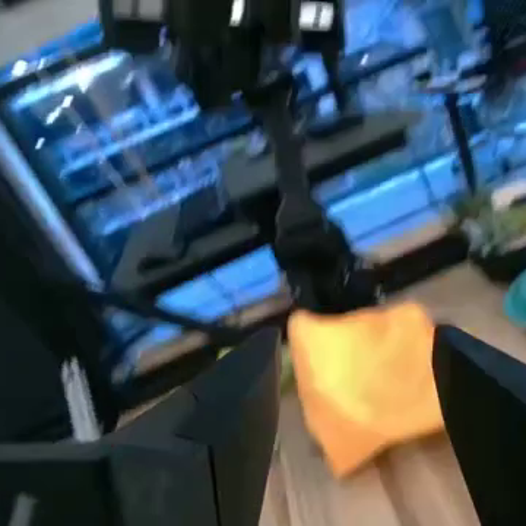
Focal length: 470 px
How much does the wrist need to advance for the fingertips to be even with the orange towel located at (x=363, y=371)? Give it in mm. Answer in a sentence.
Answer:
The orange towel located at (x=363, y=371) is 316mm ahead.
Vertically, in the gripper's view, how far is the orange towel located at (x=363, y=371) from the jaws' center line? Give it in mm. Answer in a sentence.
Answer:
Offset is 216mm down.
